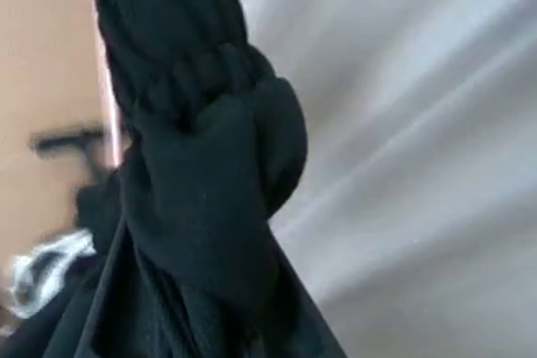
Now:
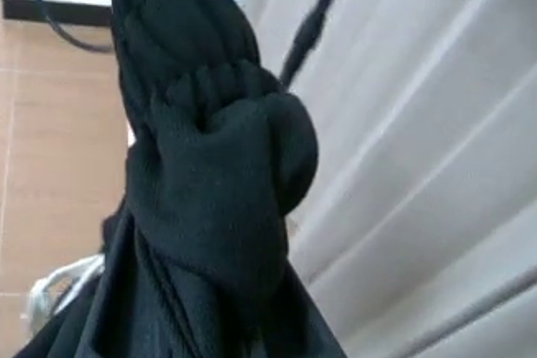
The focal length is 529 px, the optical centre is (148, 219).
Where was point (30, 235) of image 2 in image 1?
out of view
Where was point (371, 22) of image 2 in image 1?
out of view
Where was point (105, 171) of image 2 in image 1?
[3, 21]
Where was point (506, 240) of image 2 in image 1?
[435, 29]
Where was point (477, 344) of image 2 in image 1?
[407, 142]
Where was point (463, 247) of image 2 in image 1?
[391, 44]
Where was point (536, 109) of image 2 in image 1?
out of view
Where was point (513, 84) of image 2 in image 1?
out of view
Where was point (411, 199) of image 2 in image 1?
out of view
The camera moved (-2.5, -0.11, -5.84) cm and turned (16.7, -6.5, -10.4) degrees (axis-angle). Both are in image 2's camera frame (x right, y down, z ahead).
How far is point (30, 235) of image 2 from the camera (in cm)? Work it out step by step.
Match in image 1: out of view, so can't triangulate
Depth by eye ~ 132.2 cm
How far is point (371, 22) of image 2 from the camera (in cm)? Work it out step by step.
Match in image 1: out of view, so can't triangulate
Depth by eye ~ 94.6 cm
